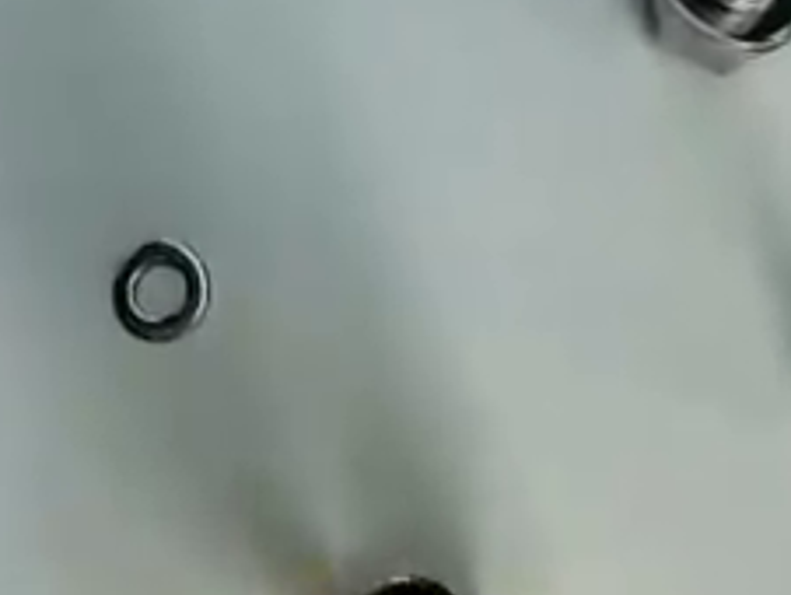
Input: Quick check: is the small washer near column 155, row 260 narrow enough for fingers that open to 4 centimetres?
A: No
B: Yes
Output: B
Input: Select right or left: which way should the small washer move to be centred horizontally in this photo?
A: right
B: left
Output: A
